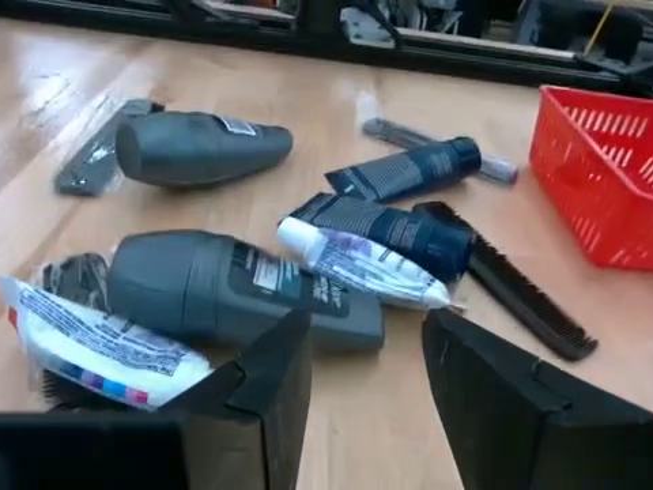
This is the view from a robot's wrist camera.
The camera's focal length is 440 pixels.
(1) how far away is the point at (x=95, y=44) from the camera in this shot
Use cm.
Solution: Roughly 44.5 cm from the viewpoint.
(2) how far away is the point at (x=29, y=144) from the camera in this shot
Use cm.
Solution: Roughly 28.9 cm from the viewpoint.
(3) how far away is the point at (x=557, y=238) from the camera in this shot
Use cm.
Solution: Roughly 28.2 cm from the viewpoint.
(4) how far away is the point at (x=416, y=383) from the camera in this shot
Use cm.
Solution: Roughly 18.7 cm from the viewpoint.
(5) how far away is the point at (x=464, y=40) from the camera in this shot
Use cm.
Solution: Roughly 56.2 cm from the viewpoint.
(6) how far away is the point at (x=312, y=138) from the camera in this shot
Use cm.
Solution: Roughly 34.5 cm from the viewpoint.
